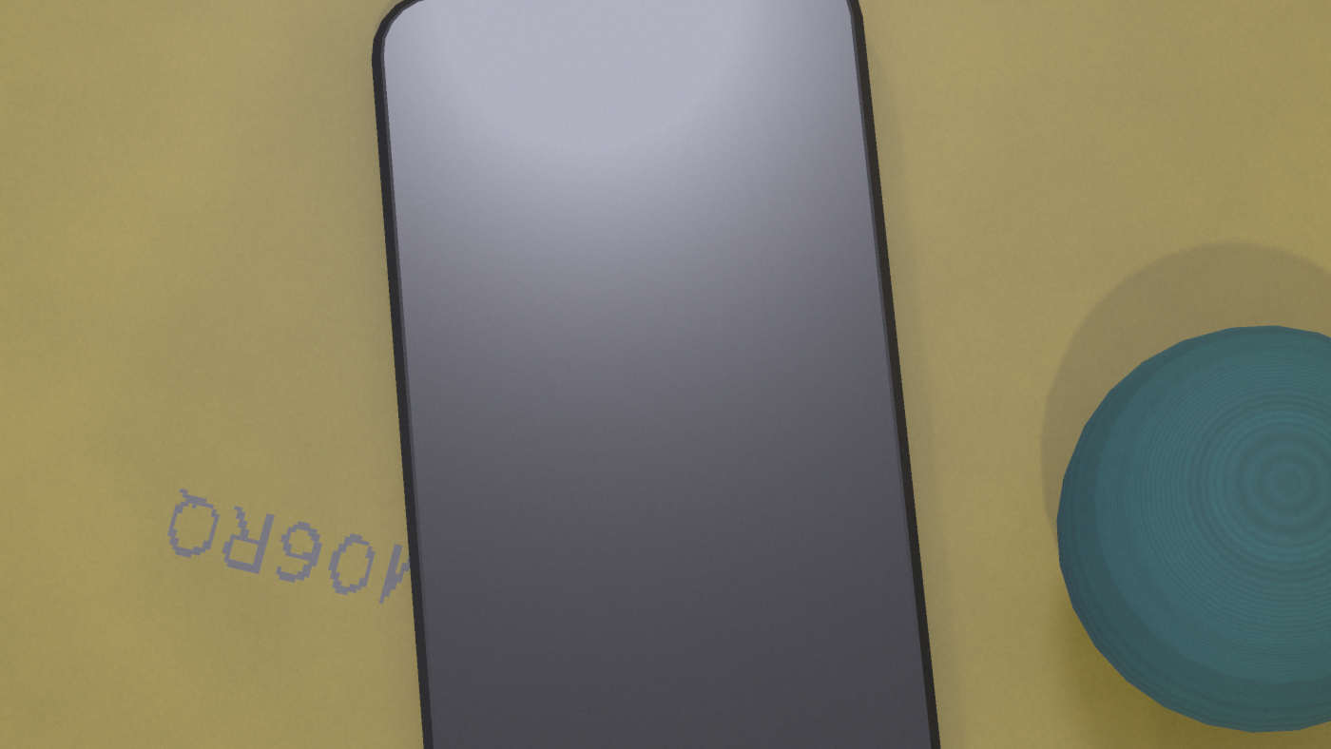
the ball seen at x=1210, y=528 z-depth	22.5 inches
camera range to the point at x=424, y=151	24.9 inches
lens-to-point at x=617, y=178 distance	24.9 inches
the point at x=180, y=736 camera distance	24.4 inches
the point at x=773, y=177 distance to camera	24.9 inches
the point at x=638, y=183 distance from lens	24.8 inches
